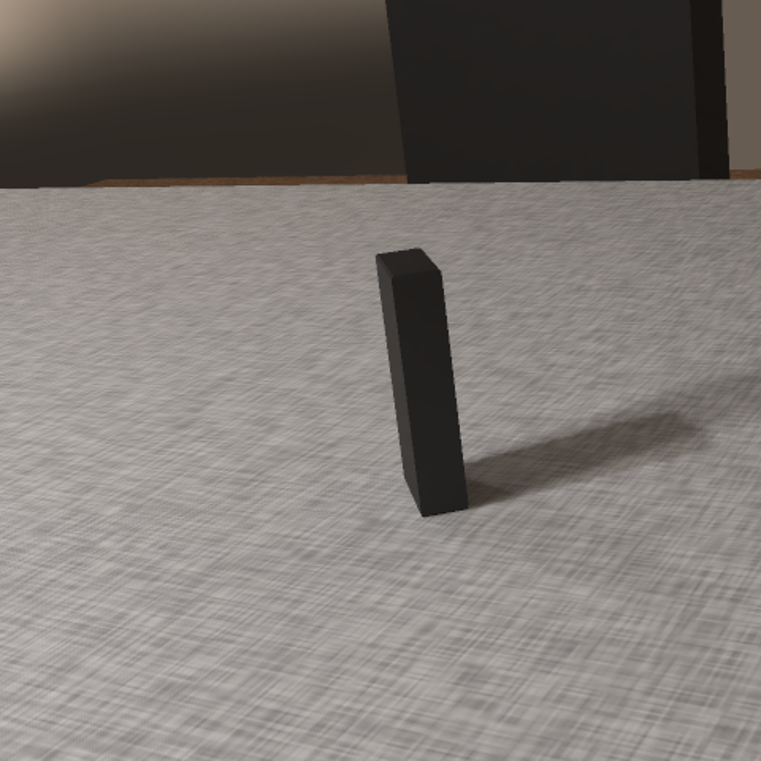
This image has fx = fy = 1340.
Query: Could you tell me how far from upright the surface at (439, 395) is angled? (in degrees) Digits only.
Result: 0
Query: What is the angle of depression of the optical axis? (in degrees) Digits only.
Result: 18
